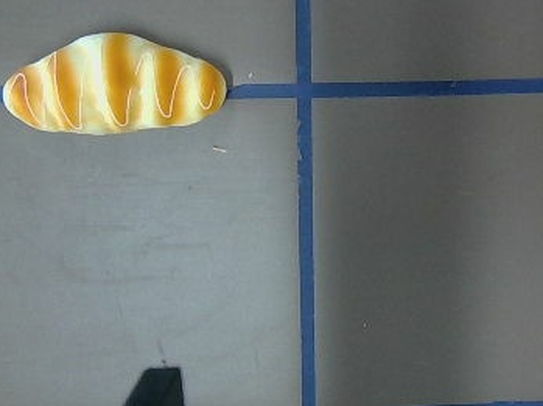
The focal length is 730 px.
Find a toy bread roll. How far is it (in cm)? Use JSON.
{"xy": [111, 83], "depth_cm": 44.0}
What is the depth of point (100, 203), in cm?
49.0
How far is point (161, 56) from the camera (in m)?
0.448
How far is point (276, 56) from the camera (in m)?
0.476
